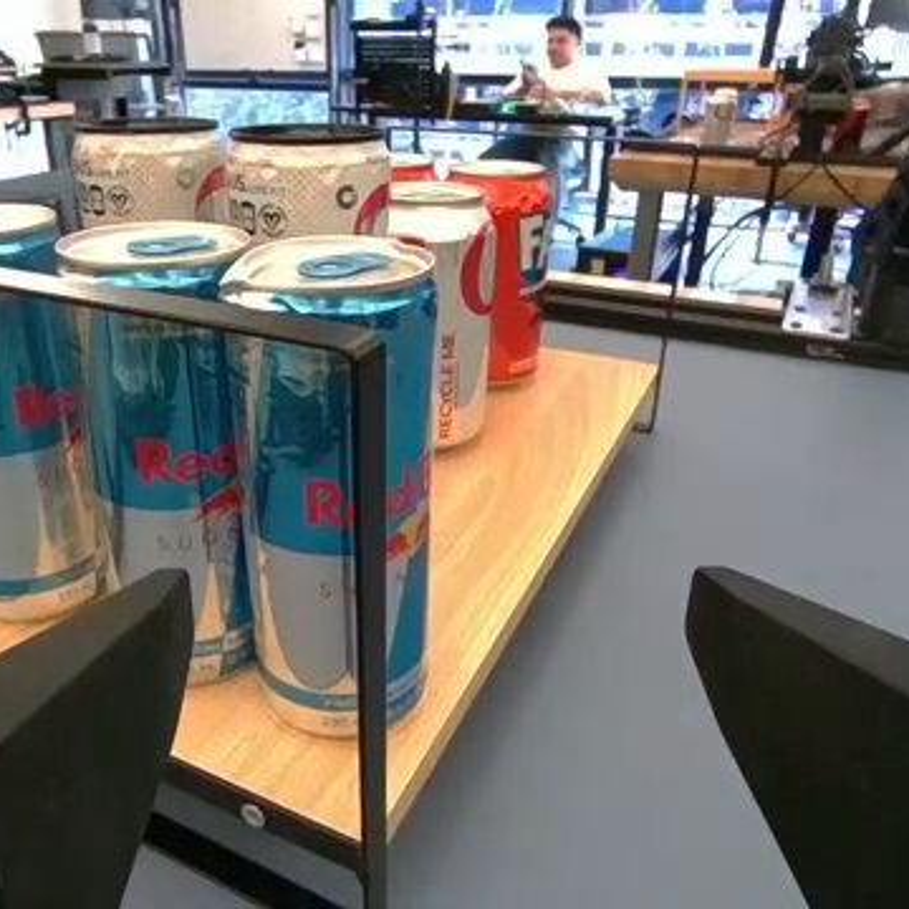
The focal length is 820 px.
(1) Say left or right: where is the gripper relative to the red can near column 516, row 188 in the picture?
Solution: left
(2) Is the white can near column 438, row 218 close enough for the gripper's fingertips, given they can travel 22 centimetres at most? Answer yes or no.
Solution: no
